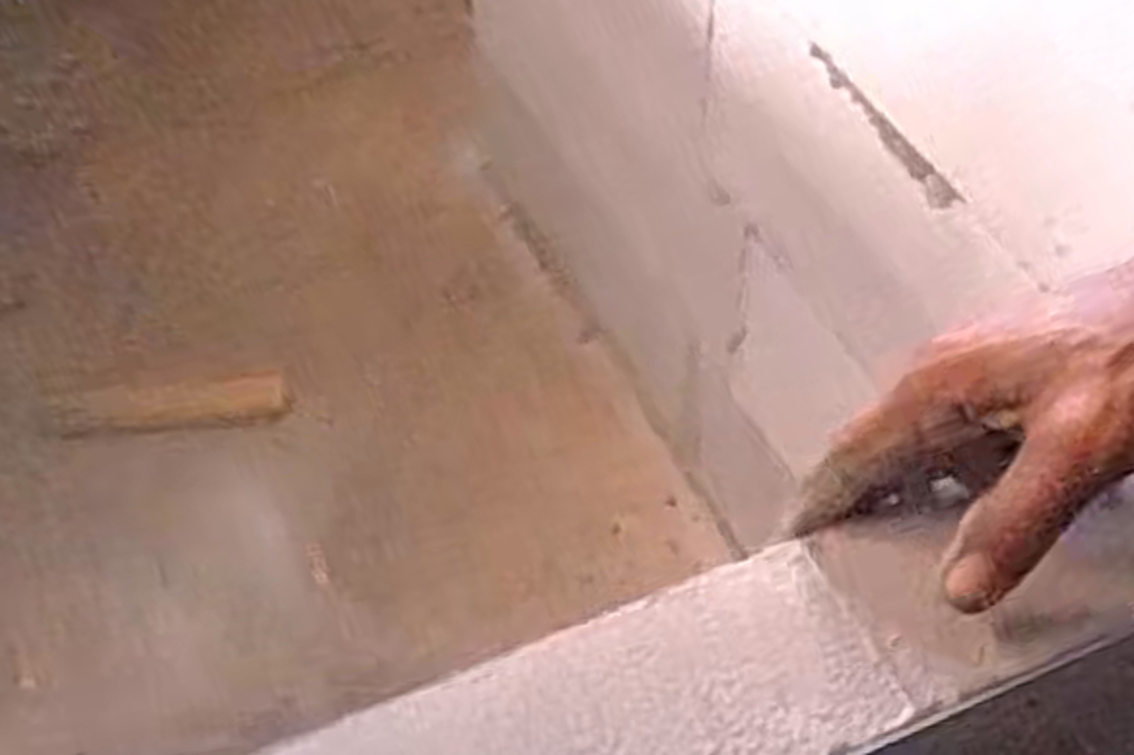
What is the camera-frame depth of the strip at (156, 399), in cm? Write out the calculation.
Opposite edges: (50, 414), (292, 394)
Physical size across the line of sight ≈ 27.4 cm
Apparent size = sqrt((292 - 50)^2 + (414 - 394)^2) = 243 px
Focal length ≈ 1350 px
Depth = focal length * physical size / apparent size = 1350 * 27.4 / 243 = 152.2 cm
